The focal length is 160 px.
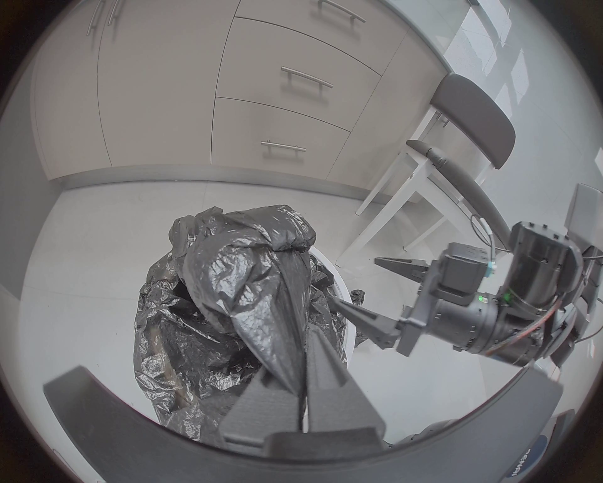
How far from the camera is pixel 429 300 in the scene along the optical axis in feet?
0.366

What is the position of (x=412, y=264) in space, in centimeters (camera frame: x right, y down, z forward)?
(14.4, 3.0, 18.3)

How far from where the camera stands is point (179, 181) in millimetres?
528

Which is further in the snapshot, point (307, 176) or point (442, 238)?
point (442, 238)

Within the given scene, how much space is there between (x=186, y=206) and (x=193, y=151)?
7.34 inches

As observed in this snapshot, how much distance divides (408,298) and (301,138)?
0.755 meters

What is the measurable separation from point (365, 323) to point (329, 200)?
72.7 centimetres

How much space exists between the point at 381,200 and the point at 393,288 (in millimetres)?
565

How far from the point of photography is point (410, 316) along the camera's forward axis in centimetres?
10.4

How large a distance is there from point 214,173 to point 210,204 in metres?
0.138

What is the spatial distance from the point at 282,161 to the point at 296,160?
0.053 meters

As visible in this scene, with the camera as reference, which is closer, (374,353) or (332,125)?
(374,353)

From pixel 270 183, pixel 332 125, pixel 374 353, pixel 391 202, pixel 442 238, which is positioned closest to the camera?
pixel 391 202

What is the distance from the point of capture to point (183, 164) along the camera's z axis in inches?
18.50

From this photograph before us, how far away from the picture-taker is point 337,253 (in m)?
0.601

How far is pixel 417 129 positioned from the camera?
445 millimetres

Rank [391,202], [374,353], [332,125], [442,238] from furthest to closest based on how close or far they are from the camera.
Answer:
[442,238] > [332,125] > [374,353] > [391,202]

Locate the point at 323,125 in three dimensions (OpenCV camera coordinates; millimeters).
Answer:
(74, -384, 466)

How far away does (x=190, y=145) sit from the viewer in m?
0.396

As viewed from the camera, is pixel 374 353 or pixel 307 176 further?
pixel 307 176

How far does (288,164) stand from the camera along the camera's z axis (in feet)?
1.865

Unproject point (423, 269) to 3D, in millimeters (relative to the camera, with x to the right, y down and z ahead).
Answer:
(154, 36, 174)

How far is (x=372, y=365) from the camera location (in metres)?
0.383
